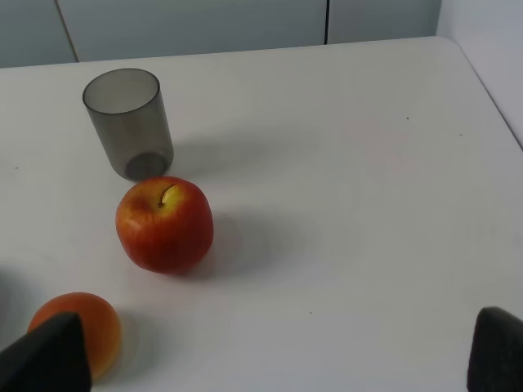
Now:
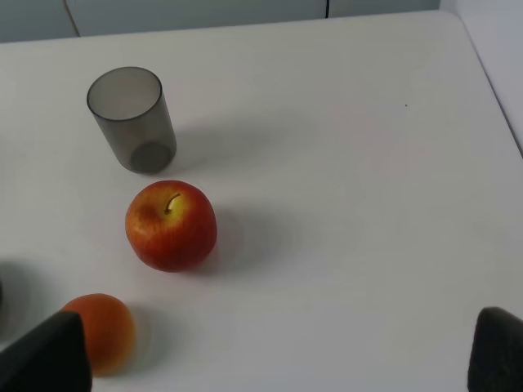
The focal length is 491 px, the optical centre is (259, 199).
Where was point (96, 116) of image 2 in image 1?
[91, 110]
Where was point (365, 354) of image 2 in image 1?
[377, 360]
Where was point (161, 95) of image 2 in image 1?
[158, 92]
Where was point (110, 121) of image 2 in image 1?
[105, 114]
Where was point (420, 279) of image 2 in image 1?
[433, 282]
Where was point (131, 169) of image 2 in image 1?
[126, 176]
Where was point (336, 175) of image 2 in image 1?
[339, 182]
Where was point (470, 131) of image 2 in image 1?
[475, 140]
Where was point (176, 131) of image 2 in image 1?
[174, 142]
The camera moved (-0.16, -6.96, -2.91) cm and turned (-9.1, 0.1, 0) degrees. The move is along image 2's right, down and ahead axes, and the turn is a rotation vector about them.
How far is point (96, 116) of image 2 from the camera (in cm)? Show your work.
Match in image 1: (91, 110)
Lens distortion: small
Without the rotation = (91, 110) rotated by (9.1, -0.1, 0) degrees = (83, 26)
Parallax in y = 26 - 116 = -90 px
Pixels from centre = 26 - 199 = -173 px
Depth = (focal length * move down - pixels from centre * move ahead) / parallax = (491 * (-6.96) - (-173) * (-2.91)) / (-90) = (-3417.36 - 503.43) / (-90) = -3920.79 / (-90) = 43.6 cm
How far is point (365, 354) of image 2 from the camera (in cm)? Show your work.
Match in image 1: (377, 360)
Lens distortion: small
Without the rotation = (377, 360) rotated by (9.1, -0.1, 0) degrees = (372, 277)
Parallax in y = 277 - 354 = -77 px
Pixels from centre = 277 - 199 = 78 px
Depth = (focal length * move down - pixels from centre * move ahead) / parallax = (491 * (-6.96) - 78 * (-2.91)) / (-77) = (-3417.36 - (-226.98)) / (-77) = -3190.38 / (-77) = 41.4 cm
